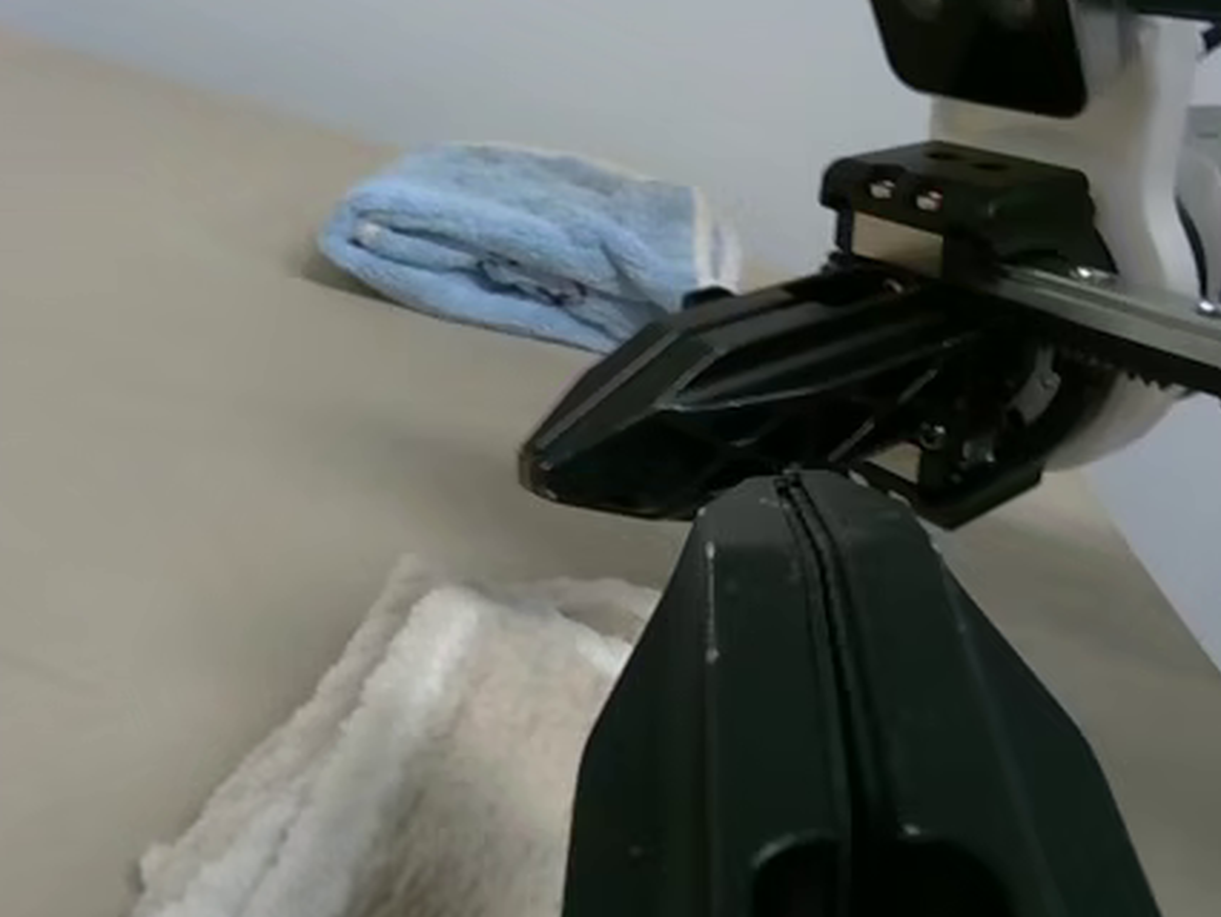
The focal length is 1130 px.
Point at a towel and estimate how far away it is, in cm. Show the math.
Location: (525, 242)
Endpoints: (342, 201), (734, 285)
Size in the image = √((734 − 342)² + (285 − 201)²) = 401 px
True size ≈ 15.0 cm
Distance from the camera = focal length × true size / size in the image = 1130 × 15.0 / 401 = 42.3 cm
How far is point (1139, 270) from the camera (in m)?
0.19
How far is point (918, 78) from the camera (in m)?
0.20
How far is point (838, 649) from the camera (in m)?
0.07
